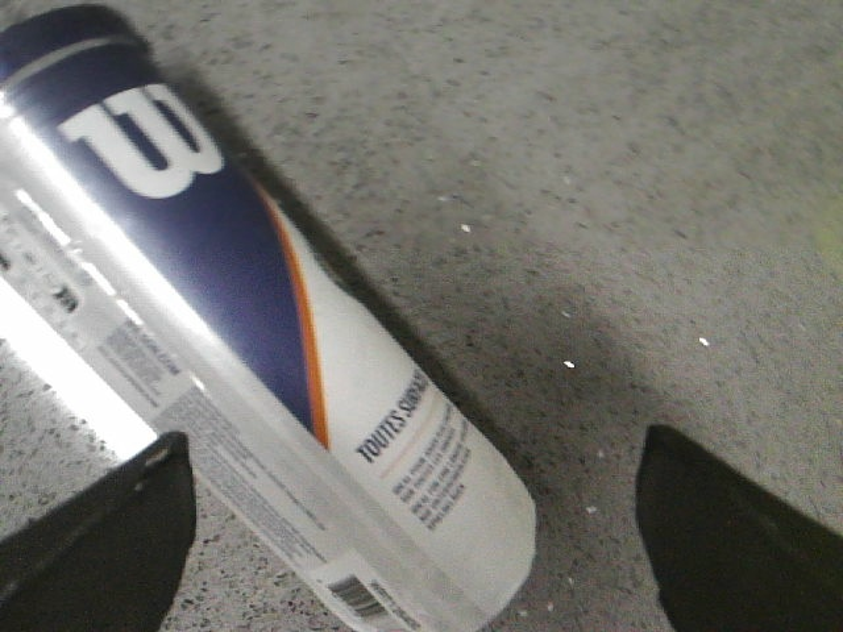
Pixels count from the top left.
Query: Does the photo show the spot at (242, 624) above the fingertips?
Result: no
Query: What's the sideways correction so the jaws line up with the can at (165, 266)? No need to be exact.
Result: left 68mm
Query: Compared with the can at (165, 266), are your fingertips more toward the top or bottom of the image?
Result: bottom
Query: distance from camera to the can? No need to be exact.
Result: 170mm
